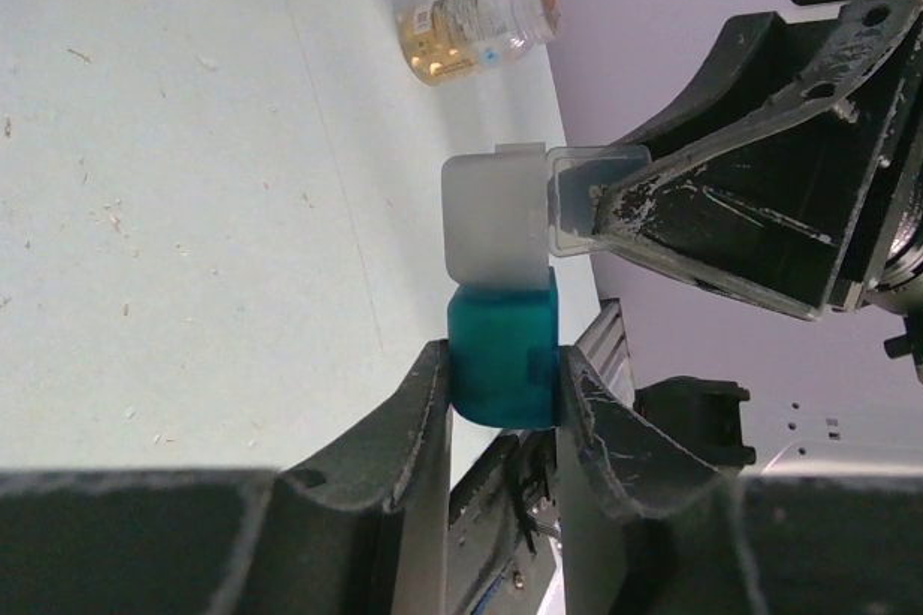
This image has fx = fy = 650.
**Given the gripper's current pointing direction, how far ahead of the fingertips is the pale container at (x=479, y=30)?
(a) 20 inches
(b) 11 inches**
b

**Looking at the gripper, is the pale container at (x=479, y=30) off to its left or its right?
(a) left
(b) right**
a

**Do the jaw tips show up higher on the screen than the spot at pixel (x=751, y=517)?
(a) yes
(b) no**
a

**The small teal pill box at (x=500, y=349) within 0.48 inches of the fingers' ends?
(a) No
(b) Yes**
a

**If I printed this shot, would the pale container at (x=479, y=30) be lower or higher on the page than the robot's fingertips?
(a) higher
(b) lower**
a

